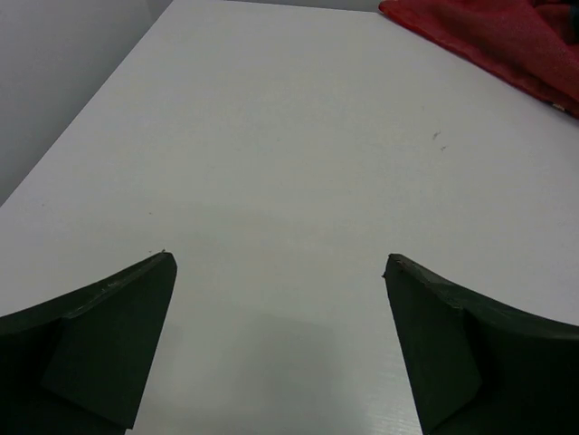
Query: How much lateral travel brings the tool tip in line with the spot at column 498, row 41? (in cm)
Result: 22.3 centimeters to the right
Query: how much further does the gripper need to advance to be level with the spot at column 498, row 41
(in cm)
Result: 29.8 centimeters
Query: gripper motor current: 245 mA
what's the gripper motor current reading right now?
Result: 245 mA
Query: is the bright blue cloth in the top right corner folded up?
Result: the cloth in that corner is actually red, not blue.
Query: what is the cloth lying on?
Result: the cloth is lying on a pale, flat tabletop.
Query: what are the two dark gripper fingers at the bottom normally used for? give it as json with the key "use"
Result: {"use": "grasping and holding objects"}
